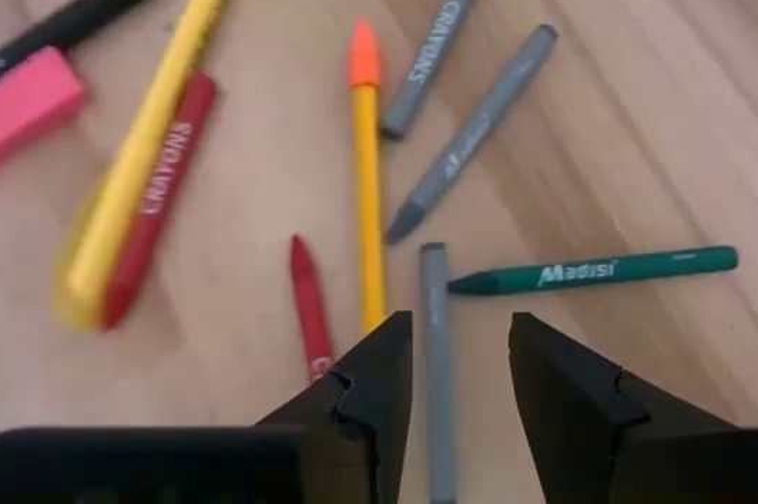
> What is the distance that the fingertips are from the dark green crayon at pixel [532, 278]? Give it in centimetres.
~4.0 cm
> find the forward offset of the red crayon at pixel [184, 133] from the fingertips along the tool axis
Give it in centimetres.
~5.8 cm
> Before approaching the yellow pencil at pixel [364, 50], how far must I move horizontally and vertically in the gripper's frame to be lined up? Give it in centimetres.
3.0 cm to the left and 6.4 cm up
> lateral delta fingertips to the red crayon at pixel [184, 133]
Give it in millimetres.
88 mm to the left
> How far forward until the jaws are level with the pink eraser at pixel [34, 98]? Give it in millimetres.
~64 mm
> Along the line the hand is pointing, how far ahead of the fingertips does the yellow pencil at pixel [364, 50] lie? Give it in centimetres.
~6.8 cm
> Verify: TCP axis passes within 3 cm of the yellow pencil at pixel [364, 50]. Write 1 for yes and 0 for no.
0
